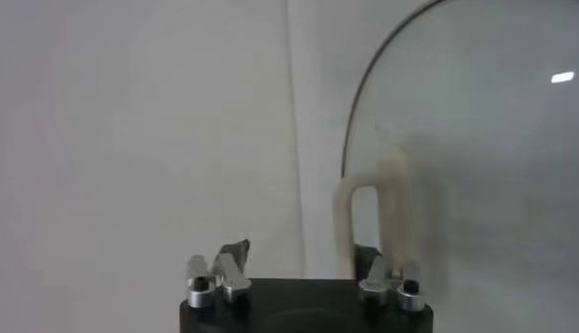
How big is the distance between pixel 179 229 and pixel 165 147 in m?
0.129

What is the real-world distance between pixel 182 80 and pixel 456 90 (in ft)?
1.303

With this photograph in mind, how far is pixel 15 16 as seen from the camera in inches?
16.78

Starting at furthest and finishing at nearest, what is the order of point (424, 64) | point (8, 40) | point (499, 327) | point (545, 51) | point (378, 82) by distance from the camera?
point (8, 40)
point (378, 82)
point (424, 64)
point (499, 327)
point (545, 51)

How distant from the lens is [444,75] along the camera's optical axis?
0.198 meters

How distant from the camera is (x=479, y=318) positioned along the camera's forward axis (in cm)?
19.4

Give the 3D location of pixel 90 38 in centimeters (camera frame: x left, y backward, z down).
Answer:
(28.4, -44.8, -18.3)

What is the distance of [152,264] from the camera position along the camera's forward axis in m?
0.487

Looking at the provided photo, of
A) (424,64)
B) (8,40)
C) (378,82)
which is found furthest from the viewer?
(8,40)

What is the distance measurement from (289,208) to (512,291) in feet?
1.231

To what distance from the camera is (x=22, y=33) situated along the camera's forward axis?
0.429 metres

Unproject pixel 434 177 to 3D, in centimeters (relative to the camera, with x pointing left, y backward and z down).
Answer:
(-9.9, -21.9, 0.8)

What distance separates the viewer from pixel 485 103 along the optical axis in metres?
0.173

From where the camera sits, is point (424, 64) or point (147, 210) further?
point (147, 210)

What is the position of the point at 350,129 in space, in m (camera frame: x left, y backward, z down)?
(-0.062, -0.323, -0.037)

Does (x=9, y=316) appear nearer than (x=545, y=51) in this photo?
No

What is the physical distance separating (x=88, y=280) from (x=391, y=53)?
511 millimetres

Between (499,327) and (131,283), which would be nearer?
(499,327)

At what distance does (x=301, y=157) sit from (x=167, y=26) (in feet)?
0.913

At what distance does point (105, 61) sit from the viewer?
1.489ft

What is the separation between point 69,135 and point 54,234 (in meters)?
0.147

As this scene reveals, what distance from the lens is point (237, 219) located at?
0.510 metres

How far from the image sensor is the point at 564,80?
0.447ft
